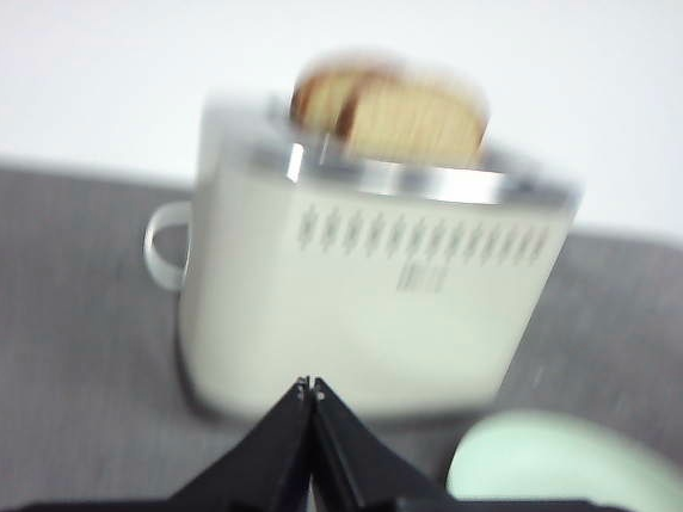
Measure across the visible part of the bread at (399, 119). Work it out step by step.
Real size ≈ 9.8 cm
Edges: (339, 114), (485, 127)
Size in the image = √((485 - 339)² + (127 - 114)²) = 147 px
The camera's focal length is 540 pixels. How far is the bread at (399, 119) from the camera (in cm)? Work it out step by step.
Distance = focal length × real size / size in the image = 540 × 9.8 / 147 = 36.0 cm
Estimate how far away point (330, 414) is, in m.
0.108
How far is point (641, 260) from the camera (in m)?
0.924
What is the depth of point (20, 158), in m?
0.722
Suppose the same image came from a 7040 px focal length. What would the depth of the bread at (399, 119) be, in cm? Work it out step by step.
Distance = focal length × real size / size in the image = 7040 × 9.8 / 147 = 469.3 cm
